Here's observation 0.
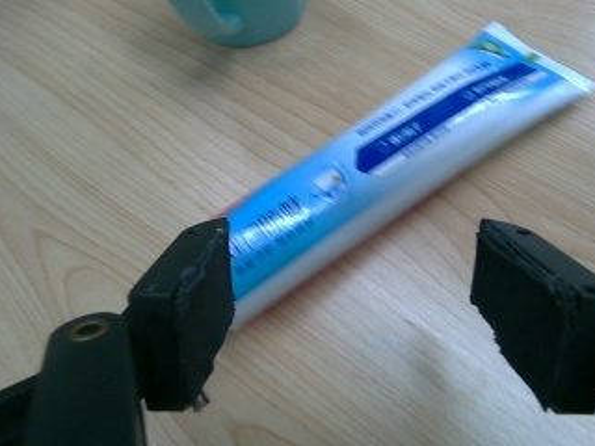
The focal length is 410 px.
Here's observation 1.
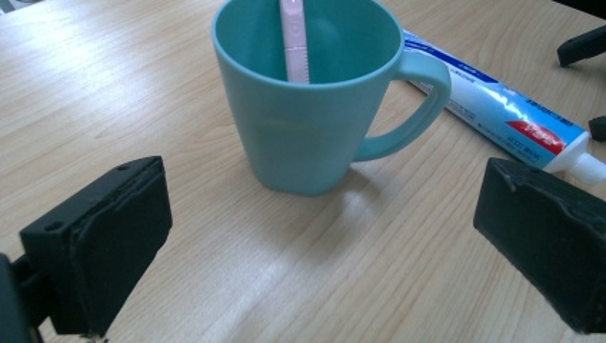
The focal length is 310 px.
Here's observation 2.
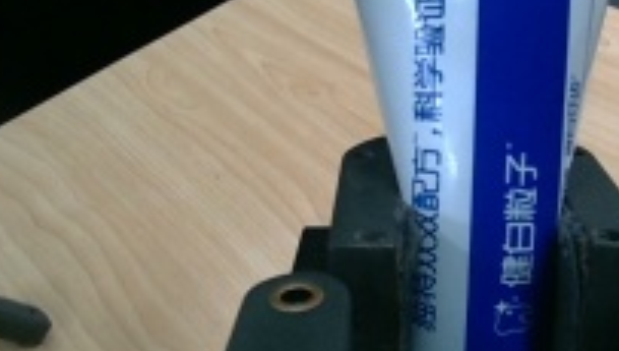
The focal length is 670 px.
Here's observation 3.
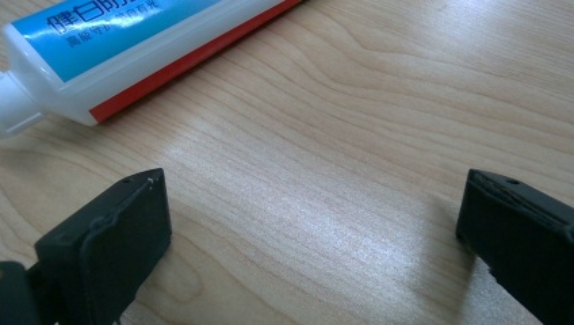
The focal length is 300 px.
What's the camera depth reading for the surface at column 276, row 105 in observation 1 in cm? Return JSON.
{"estimate_cm": 12.8}
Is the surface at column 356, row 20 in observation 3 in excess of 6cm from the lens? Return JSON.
{"estimate": true}
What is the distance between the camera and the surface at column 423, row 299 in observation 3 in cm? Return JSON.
{"estimate_cm": 8.8}
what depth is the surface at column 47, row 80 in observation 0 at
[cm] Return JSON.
{"estimate_cm": 24.4}
